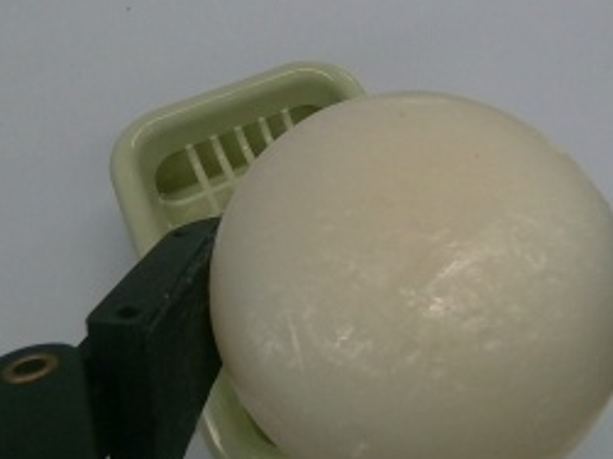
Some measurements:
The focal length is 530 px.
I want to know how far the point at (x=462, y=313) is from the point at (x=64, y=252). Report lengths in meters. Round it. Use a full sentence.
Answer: A straight line from the point at (x=462, y=313) to the point at (x=64, y=252) would be 0.16 m long.
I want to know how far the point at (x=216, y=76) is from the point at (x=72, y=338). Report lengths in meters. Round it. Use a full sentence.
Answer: A straight line from the point at (x=216, y=76) to the point at (x=72, y=338) would be 0.11 m long.
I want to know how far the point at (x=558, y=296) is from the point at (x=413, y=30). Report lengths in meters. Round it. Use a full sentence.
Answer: A straight line from the point at (x=558, y=296) to the point at (x=413, y=30) would be 0.19 m long.
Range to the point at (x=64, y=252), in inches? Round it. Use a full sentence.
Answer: In camera coordinates, the point at (x=64, y=252) has a depth of 7 in.
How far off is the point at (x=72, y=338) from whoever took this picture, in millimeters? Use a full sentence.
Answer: The point at (x=72, y=338) has a depth from the camera of 176 mm.
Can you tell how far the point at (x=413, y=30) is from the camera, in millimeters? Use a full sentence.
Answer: The point at (x=413, y=30) appears at a camera distance of 229 mm.
